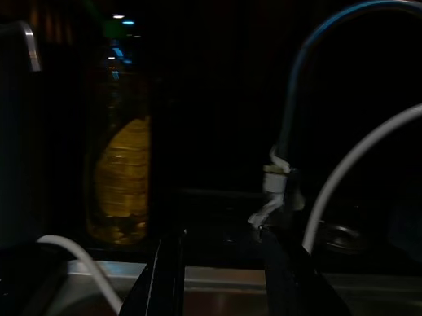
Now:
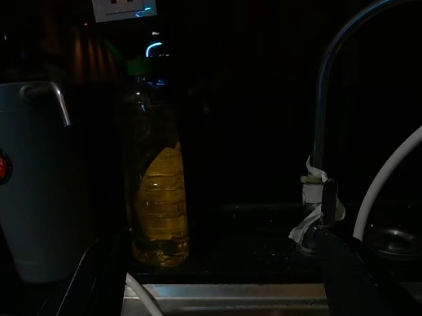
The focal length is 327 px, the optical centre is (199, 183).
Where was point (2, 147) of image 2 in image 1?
out of view
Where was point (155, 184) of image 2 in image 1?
[118, 156]
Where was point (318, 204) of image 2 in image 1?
[279, 194]
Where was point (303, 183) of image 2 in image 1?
[265, 172]
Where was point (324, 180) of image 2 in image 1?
[287, 171]
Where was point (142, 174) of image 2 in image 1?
[105, 145]
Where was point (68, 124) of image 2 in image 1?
[35, 69]
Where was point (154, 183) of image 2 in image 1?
[117, 155]
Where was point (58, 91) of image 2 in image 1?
[28, 32]
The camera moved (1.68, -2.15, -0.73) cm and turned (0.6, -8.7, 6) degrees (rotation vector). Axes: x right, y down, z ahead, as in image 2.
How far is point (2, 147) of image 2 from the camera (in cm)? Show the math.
Match in image 1: out of view, so can't triangulate
Depth by eye ≈ 35.3 cm
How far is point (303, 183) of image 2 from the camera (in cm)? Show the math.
Match in image 1: (265, 172)
Lens distortion: small
Without the rotation = (265, 172) rotated by (-0.6, 8.7, -6) degrees = (317, 165)
Parallax in y = 165 − 183 = -18 px
Pixels from centre = 165 − 183 = -18 px
Depth = (focal length × move down − pixels from centre × move ahead) / parallax = (327 × (-2.15) − (-18) × (-0.73)) / (-18) = (-703.05 − 13.14) / (-18) = -716.19 / (-18) = 39.8 cm
